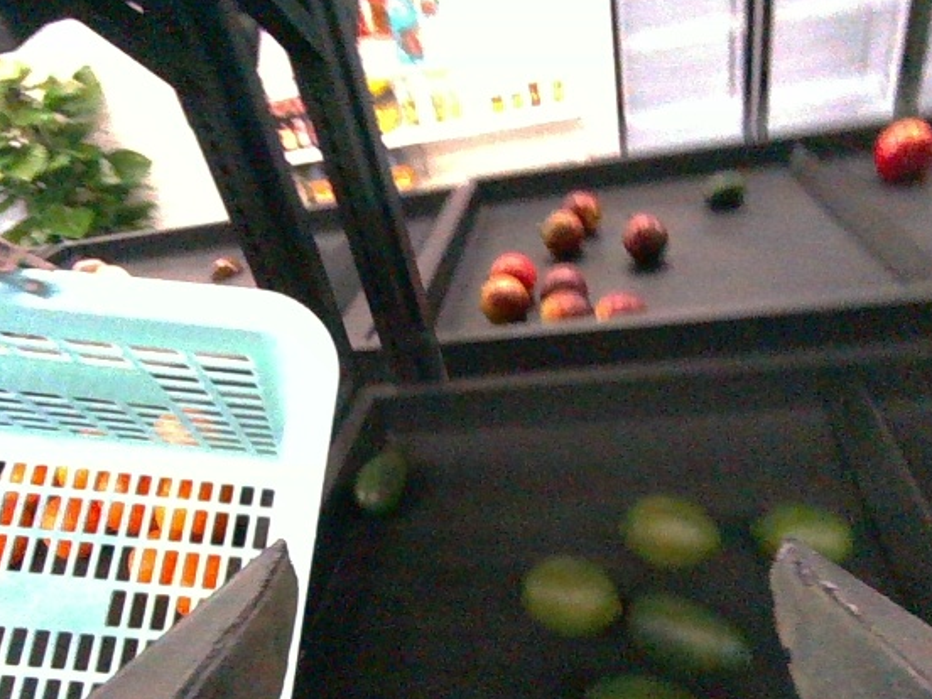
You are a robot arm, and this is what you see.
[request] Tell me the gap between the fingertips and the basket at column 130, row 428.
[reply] 39.4 cm
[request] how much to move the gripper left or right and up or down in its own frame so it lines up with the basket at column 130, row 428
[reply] left 22.3 cm / down 15.6 cm
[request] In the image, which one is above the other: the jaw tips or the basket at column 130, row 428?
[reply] the basket at column 130, row 428
